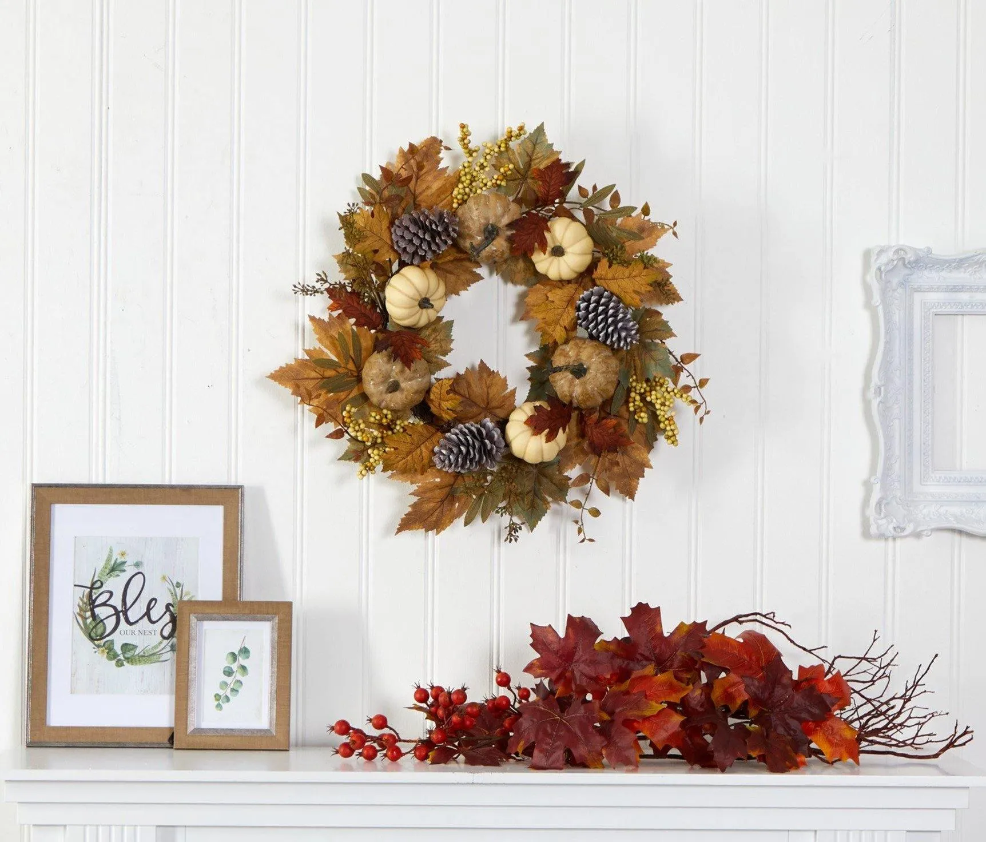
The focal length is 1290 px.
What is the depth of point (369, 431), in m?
1.87
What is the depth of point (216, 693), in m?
1.85
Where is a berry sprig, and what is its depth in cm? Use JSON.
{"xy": [442, 729], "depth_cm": 178.4}
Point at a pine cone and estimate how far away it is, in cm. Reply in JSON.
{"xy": [469, 448], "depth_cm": 182.0}
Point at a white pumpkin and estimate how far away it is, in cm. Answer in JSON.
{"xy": [529, 438], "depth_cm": 183.9}
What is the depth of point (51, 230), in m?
1.93
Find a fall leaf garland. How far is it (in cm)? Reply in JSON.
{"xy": [672, 702], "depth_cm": 176.6}
